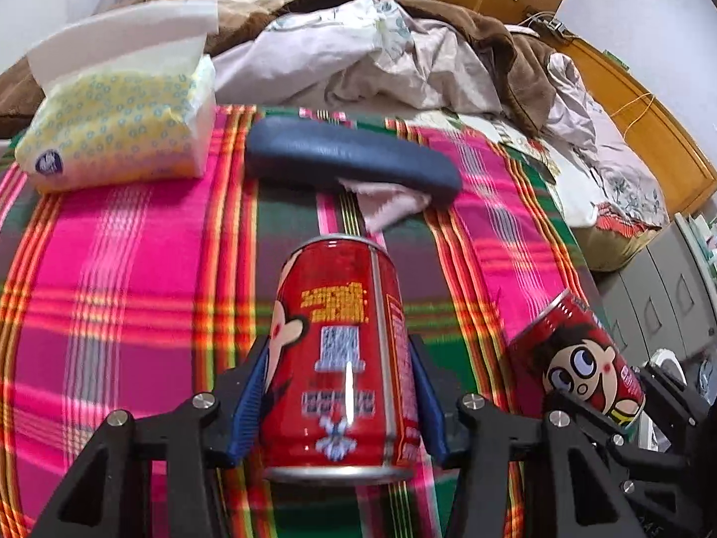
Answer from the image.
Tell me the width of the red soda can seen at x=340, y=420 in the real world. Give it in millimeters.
46mm.
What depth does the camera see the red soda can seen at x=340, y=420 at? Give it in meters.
0.073m.
